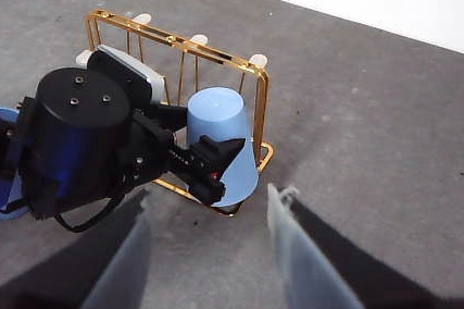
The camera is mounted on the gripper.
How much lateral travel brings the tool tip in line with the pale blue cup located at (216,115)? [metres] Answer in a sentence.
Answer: The left/right gap between the gripper fingers and the pale blue cup located at (216,115) measures 0.003 m to the left.
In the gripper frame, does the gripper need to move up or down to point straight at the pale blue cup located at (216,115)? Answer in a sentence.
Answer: For pointing at the pale blue cup located at (216,115), the required vertical shift in the gripper's frame is down.
